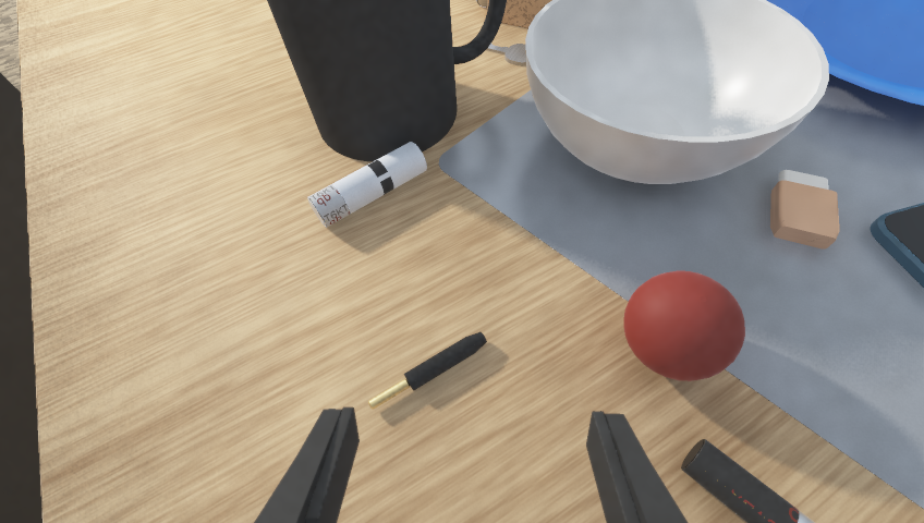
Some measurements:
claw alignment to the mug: Left 47 mm, up 55 mm.
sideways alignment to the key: Right 26 mm.
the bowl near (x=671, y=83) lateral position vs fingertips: Right 121 mm.
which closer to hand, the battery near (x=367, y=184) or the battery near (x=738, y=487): The battery near (x=738, y=487).
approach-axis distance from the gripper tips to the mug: 167 mm.
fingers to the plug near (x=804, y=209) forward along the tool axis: 143 mm.
